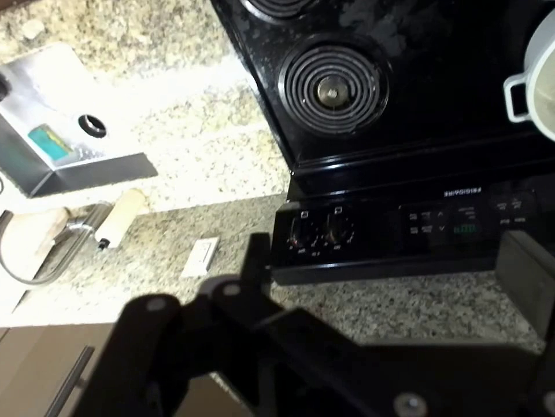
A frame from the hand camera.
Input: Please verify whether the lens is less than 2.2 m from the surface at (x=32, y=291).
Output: Yes.
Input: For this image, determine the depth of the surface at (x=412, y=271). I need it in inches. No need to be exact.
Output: 30 in.
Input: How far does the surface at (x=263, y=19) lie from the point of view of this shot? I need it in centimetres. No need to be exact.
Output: 80 cm.
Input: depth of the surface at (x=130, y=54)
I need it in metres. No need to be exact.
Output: 0.96 m.
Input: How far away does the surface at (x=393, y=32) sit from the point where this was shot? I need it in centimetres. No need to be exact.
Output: 76 cm.
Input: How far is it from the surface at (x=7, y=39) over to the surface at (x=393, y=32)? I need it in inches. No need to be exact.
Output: 33 in.
